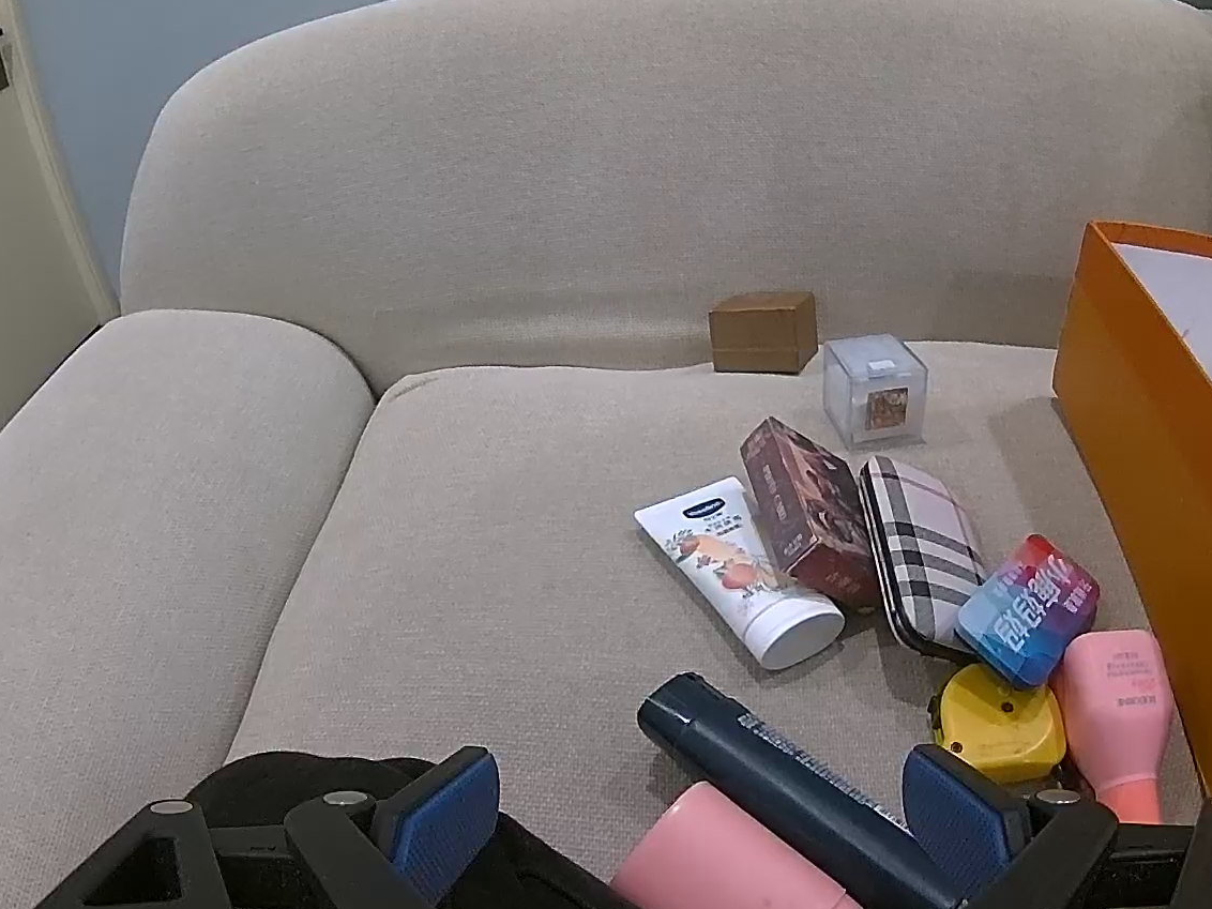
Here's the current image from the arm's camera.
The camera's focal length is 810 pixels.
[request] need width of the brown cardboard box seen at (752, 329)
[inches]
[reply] 2.7 in
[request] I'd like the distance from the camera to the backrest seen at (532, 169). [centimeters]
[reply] 50.8 cm
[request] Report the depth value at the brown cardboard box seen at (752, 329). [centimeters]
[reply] 49.4 cm
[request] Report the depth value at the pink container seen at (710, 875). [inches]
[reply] 9.1 in
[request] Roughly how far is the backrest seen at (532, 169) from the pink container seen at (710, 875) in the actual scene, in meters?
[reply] 0.478 m
